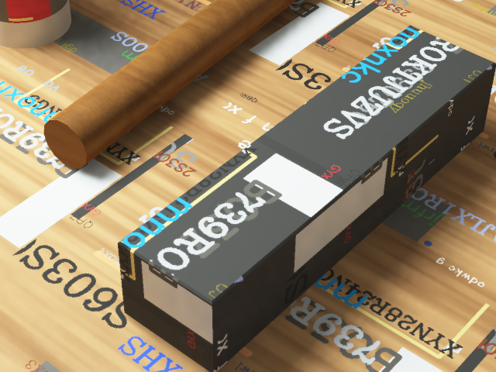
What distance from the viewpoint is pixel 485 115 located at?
1.638 feet

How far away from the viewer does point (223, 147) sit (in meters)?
0.50

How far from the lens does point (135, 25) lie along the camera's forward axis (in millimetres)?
570

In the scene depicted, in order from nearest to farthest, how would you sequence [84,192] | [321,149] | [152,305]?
[152,305]
[321,149]
[84,192]

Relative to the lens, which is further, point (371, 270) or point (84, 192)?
point (84, 192)

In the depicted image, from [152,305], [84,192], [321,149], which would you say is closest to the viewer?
[152,305]

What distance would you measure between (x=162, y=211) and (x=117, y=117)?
8.7cm

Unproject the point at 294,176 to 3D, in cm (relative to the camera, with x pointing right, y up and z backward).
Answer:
(1.8, 0.4, -42.4)

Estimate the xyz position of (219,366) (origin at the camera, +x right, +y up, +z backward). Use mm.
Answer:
(-10, -66, -402)

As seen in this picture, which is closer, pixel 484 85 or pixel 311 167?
pixel 311 167

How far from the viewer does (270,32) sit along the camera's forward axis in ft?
1.86

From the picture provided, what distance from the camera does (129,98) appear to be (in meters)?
0.49

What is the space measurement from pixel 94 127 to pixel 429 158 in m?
0.14

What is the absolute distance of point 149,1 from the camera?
1.925 feet

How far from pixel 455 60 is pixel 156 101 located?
13.3 centimetres

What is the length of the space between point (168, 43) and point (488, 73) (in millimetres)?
146

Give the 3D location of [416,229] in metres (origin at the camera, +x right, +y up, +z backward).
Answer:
(0.070, -0.018, -0.459)

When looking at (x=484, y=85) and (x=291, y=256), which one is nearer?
(x=291, y=256)

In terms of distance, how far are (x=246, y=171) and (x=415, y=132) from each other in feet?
0.24

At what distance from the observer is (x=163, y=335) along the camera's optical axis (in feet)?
1.35

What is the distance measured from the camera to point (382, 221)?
460 mm

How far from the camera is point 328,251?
1.415 feet

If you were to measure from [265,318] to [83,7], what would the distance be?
239 mm
